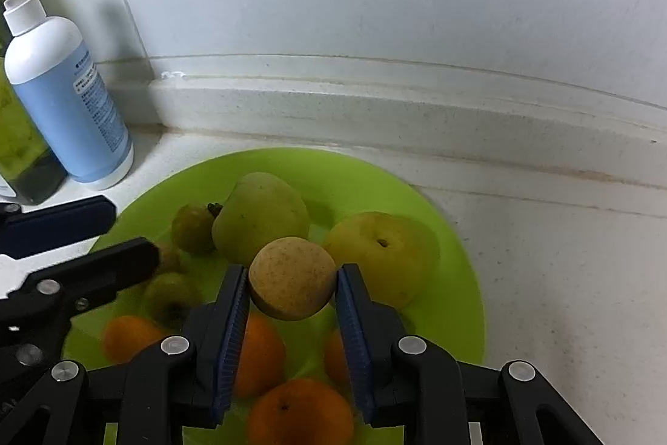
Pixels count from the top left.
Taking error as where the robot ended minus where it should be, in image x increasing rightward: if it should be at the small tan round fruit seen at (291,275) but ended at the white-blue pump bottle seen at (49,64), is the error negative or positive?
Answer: Negative.
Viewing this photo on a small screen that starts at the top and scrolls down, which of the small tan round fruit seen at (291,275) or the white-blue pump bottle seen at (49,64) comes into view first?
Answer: The white-blue pump bottle.
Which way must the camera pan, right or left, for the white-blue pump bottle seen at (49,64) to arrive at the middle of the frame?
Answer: Left.
